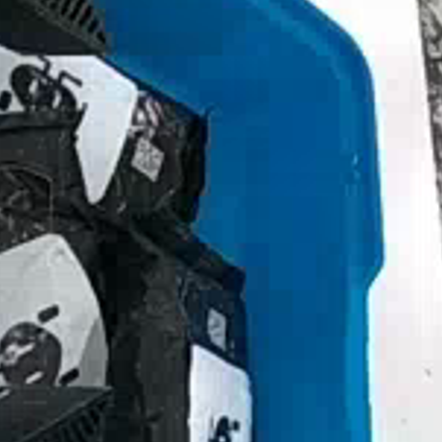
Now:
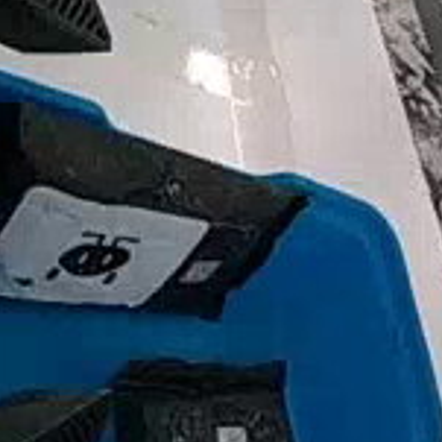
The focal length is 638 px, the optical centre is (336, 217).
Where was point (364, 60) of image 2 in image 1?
out of view
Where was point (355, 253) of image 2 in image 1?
[325, 81]
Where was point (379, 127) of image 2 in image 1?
[387, 15]
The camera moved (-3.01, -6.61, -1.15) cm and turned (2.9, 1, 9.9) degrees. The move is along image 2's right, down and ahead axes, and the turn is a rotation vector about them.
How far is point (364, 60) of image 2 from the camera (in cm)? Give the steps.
Match in image 1: out of view, so can't triangulate
Estimated depth ~ 57.6 cm
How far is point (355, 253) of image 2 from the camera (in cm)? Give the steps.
Match in image 1: (325, 81)
Lens distortion: small
With the camera's turn undone = (325, 81) rotated by (-2.9, -1, -9.9) degrees = (294, 119)
Parallax in y = 119 - 253 = -134 px
Pixels from centre = 119 - 217 = -98 px
Depth = (focal length * move down - pixels from centre * move ahead) / parallax = (638 * (-6.61) - (-98) * (-1.15)) / (-134) = (-4217.18 - 112.7) / (-134) = -4329.88 / (-134) = 32.3 cm
